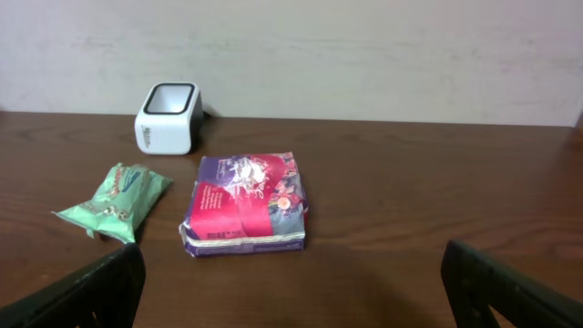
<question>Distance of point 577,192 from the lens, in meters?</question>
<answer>0.408 meters</answer>
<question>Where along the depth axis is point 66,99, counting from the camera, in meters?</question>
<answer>0.599 meters</answer>
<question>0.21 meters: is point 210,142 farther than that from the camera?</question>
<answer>yes</answer>
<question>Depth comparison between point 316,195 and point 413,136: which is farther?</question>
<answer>point 413,136</answer>
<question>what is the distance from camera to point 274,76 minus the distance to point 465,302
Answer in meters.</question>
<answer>0.482 meters</answer>
